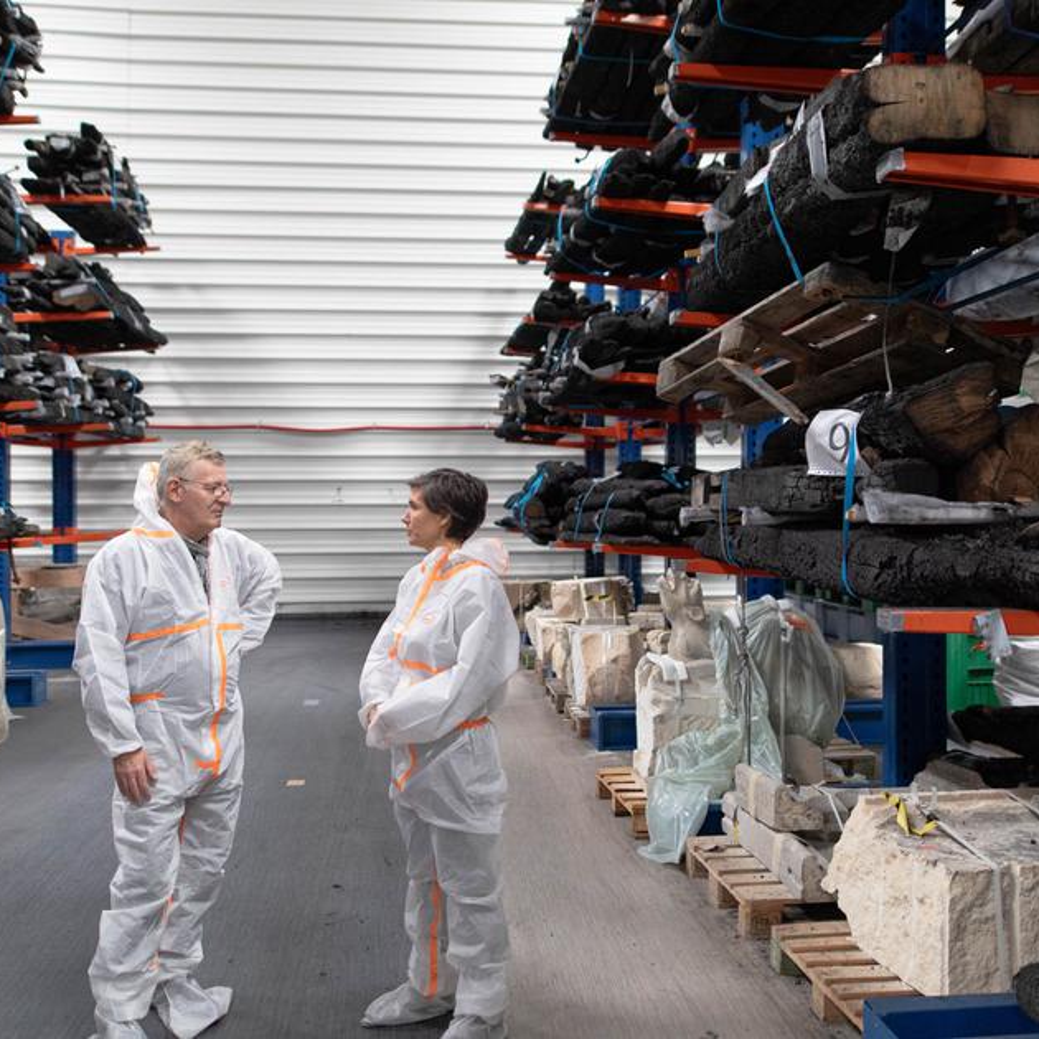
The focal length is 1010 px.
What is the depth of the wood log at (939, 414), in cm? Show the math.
Edges: (861, 446), (1001, 392)
Physical size ≈ 41.4 cm
Apparent size = √((1001 − 861)² + (446 − 392)²) = 150 px
Depth = focal length × physical size ÷ apparent size = 1010 × 41.4 ÷ 150 = 278.8 cm
